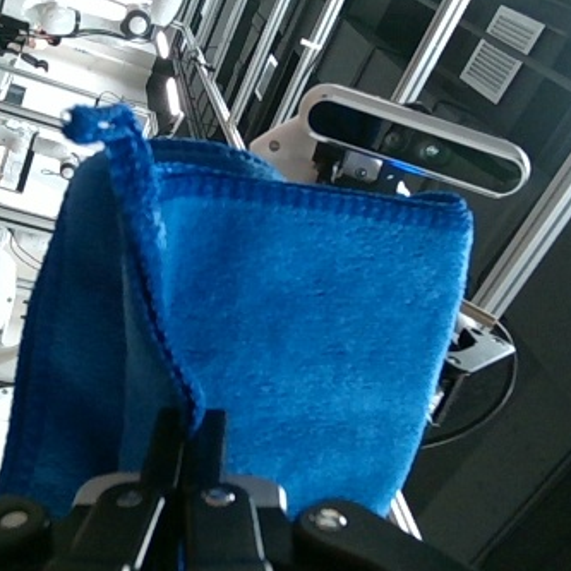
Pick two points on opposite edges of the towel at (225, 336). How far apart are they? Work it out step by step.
Physical size ≈ 11.7 cm
Edges: (32, 299), (436, 378)
Size in the image = √((436 - 32)² + (378 - 299)²) = 412 px
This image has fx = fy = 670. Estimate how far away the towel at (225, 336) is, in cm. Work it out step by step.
Depth = focal length · physical size / size in the image = 670 · 11.7 / 412 = 19.0 cm
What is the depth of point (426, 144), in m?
0.348
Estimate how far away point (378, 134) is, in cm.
35.2
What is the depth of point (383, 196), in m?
0.184
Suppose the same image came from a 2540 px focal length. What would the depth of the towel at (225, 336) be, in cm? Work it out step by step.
Depth = focal length · physical size / size in the image = 2540 · 11.7 / 412 = 72.1 cm
